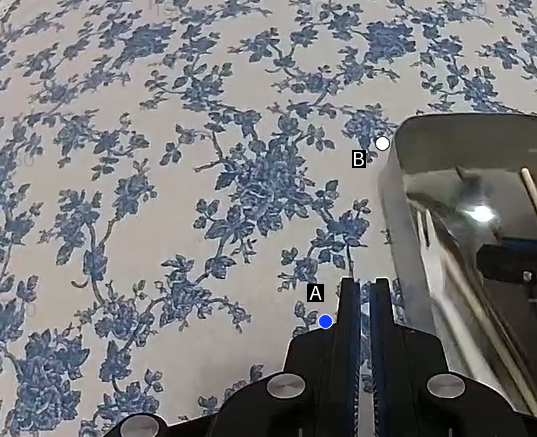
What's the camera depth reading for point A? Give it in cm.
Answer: Roughly 25.7 centimetres
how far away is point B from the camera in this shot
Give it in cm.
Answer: Roughly 33.0 centimetres
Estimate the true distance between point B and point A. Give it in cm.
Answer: Roughly 14.3 centimetres
